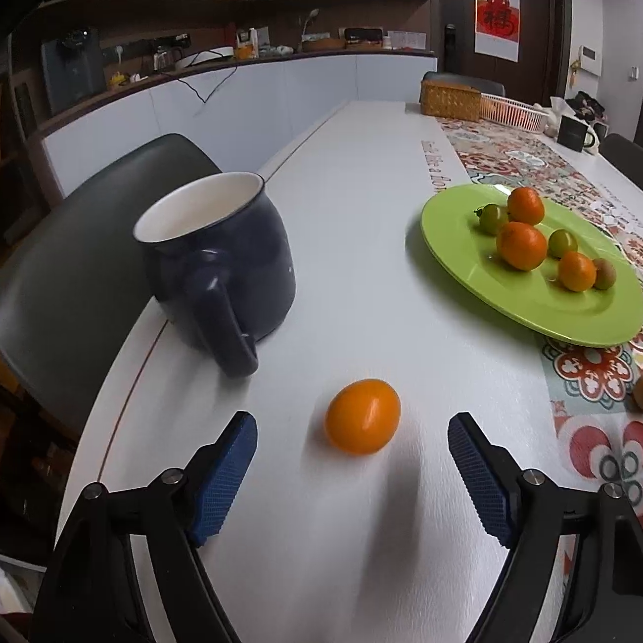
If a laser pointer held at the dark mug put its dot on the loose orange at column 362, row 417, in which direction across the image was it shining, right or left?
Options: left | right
right
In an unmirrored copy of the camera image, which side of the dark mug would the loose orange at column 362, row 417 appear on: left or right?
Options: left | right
right
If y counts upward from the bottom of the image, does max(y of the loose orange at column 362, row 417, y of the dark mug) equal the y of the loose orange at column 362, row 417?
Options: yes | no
no
